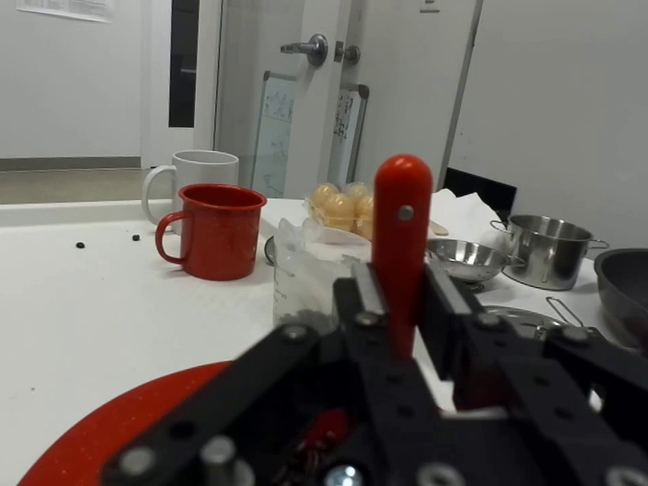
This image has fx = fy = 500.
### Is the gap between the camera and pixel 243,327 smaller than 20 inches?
Yes.

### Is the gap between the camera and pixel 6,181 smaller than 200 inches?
Yes.

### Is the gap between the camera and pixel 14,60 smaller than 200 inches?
Yes.

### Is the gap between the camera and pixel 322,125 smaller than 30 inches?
No.

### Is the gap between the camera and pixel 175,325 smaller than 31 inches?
Yes.

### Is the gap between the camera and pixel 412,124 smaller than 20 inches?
No.

